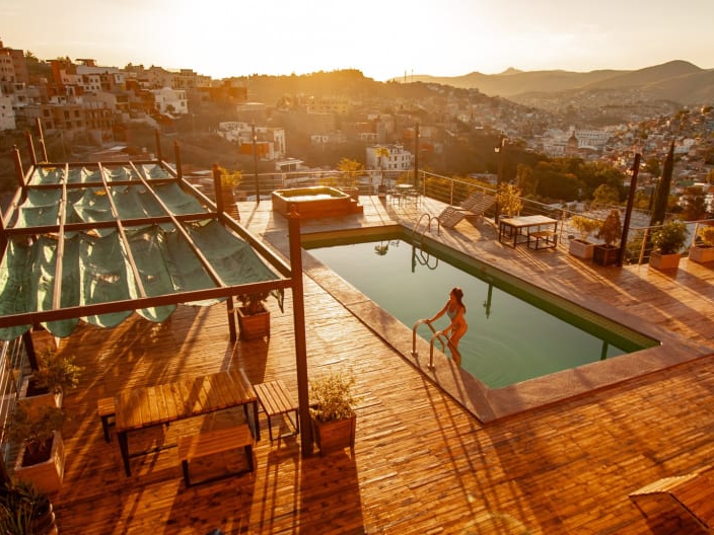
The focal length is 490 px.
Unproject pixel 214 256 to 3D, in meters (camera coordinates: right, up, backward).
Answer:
(-1.35, 0.10, -4.86)

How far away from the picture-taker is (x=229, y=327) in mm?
6946

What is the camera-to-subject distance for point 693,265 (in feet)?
30.0

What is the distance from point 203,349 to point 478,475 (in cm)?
397

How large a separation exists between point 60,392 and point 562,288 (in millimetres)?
7243

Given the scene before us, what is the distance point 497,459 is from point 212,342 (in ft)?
13.4

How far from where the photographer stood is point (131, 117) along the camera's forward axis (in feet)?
242

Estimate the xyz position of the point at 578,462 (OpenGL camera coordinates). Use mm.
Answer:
(2014, -1771, -4235)

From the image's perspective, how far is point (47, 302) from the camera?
152 inches

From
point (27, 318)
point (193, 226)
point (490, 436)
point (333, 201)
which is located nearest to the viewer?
point (27, 318)

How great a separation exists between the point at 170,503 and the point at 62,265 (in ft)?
7.18

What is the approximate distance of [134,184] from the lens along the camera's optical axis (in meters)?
8.09

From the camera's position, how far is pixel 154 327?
283 inches

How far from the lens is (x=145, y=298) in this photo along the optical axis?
3.78m

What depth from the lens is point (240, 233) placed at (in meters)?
5.31

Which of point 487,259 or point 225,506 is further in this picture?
point 487,259

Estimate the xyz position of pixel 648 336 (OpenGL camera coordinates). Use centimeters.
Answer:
(409, -97, -644)

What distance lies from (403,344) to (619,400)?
2.70 meters

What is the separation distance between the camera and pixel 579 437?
15.0ft

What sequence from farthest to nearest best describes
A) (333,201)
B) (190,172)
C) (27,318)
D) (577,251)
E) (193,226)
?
(190,172)
(333,201)
(577,251)
(193,226)
(27,318)

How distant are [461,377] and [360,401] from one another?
1.26 m

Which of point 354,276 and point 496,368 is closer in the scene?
point 496,368
